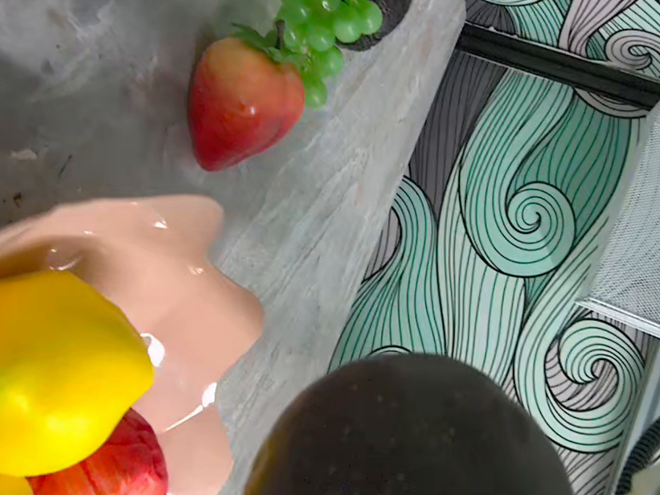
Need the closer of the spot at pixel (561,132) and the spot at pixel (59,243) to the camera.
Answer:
spot at pixel (59,243)
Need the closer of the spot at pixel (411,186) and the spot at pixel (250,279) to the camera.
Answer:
spot at pixel (250,279)
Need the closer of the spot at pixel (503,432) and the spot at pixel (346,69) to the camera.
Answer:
spot at pixel (503,432)
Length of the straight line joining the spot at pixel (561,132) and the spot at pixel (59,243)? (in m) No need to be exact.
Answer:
0.73
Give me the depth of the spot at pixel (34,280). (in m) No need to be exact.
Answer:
0.19
